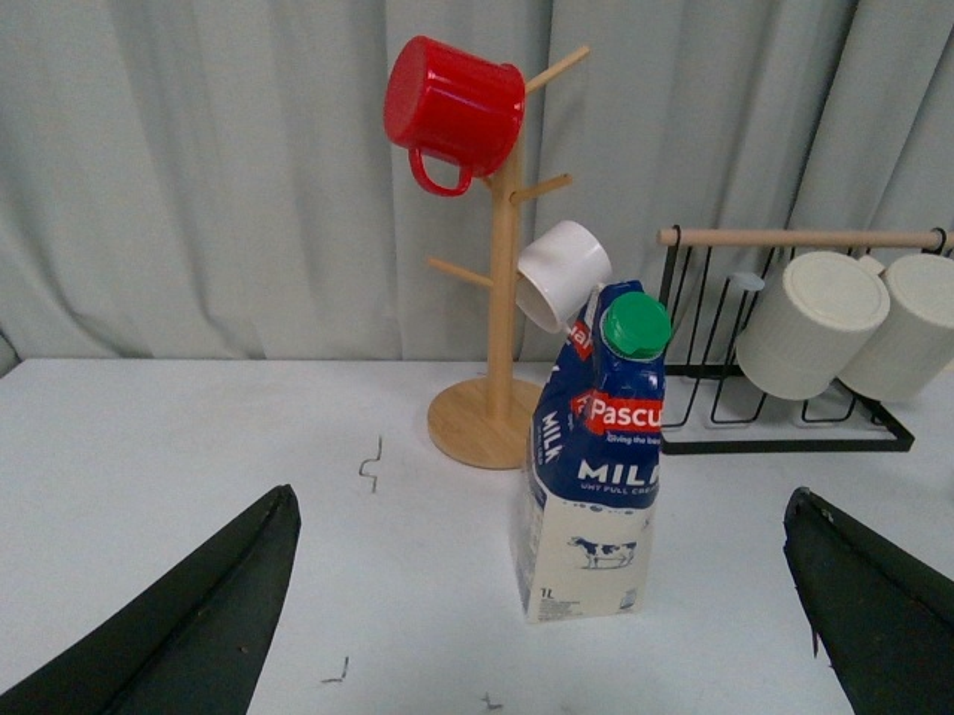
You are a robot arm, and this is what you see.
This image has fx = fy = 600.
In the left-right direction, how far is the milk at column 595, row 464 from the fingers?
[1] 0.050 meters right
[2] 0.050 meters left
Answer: 1
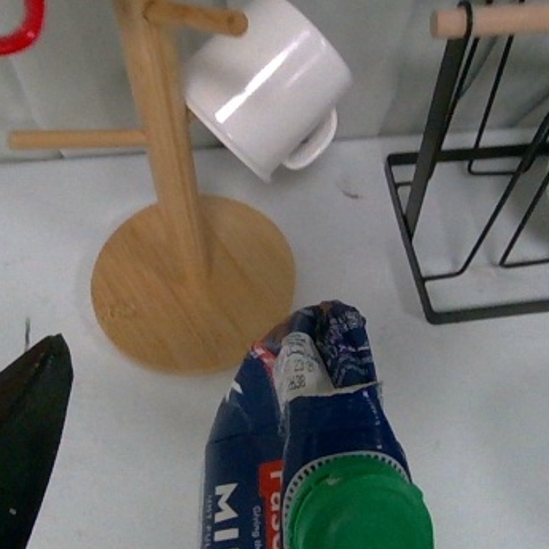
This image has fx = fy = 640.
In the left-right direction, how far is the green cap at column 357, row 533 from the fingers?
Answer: 0.010 meters right
